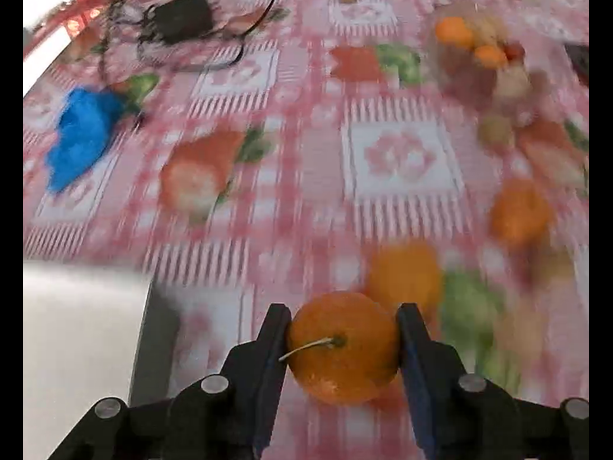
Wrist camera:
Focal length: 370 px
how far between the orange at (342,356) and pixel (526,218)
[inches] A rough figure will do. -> 5 in
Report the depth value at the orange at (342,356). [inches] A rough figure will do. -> 4 in
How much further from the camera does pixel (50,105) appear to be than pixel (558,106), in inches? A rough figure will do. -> 3 in
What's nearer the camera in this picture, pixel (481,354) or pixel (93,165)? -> pixel (481,354)
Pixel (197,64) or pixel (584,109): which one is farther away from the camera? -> pixel (197,64)
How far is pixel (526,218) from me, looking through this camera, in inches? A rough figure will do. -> 6 in
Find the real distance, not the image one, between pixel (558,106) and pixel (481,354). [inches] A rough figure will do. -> 9 in
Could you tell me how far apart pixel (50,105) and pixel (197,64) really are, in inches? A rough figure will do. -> 7 in
